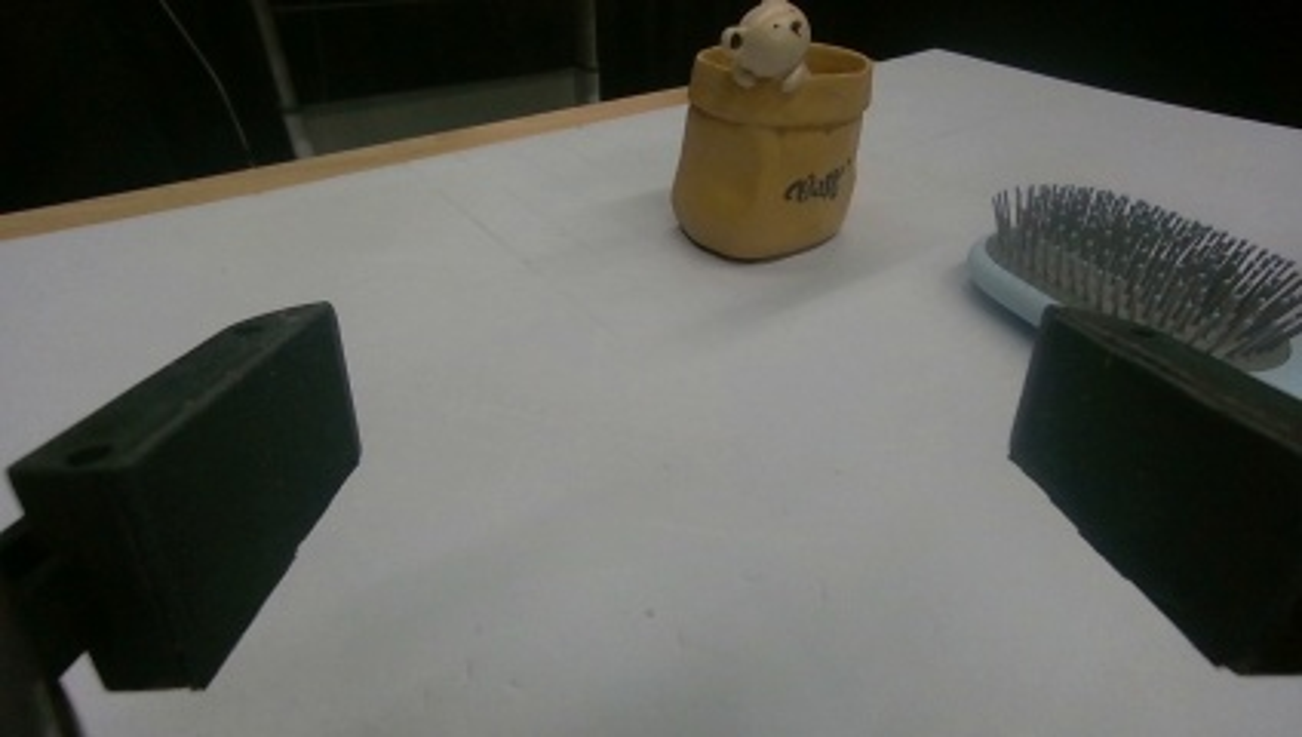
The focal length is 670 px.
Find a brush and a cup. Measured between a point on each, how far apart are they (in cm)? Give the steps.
Brush: pixel (1137, 271), depth ≈ 24.0 cm
Cup: pixel (769, 155), depth ≈ 26.9 cm
Difference in the image plane ≈ 13.9 cm
Depth difference = 26.9 - 24.0 = 2.9 cm
Distance = √(difference in the image plane² + depth difference²) = √(13.9² + 2.9²) = 14.2 cm
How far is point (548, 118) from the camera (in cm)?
48.7
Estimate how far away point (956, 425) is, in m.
0.214
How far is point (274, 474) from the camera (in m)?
0.068
